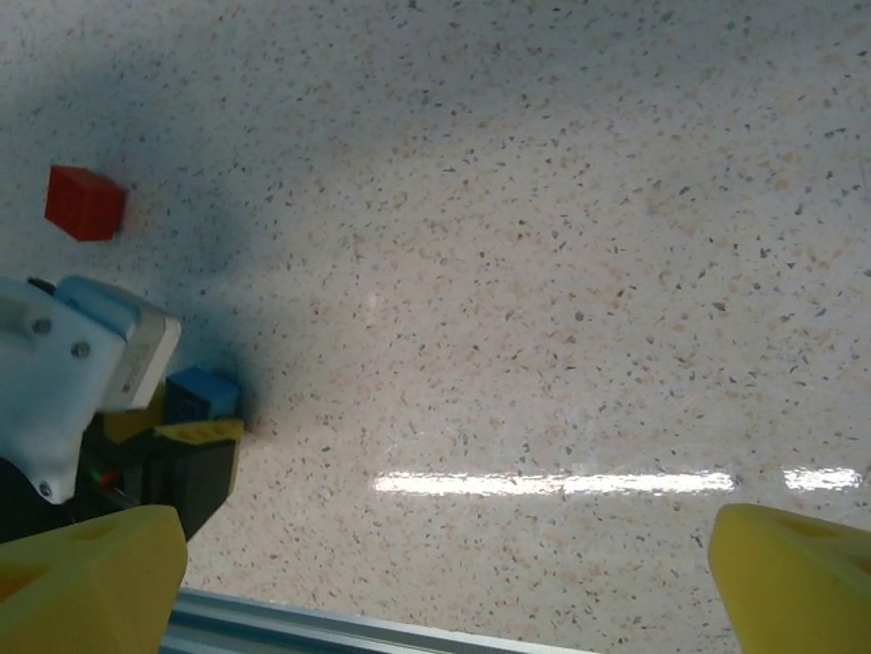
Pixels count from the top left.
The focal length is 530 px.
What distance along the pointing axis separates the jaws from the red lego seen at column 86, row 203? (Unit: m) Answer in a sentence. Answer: Counting only the direction the gripper points, the red lego seen at column 86, row 203 is ahead of the jaw tips by 0.217 m.
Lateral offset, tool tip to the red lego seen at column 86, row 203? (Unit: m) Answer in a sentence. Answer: The side offset from the fingertips to the red lego seen at column 86, row 203 works out to 0.192 m left.
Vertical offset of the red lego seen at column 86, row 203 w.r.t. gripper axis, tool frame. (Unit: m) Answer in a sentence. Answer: In the tool frame, the red lego seen at column 86, row 203's up/down displacement from the approach line is 0.009 m up.
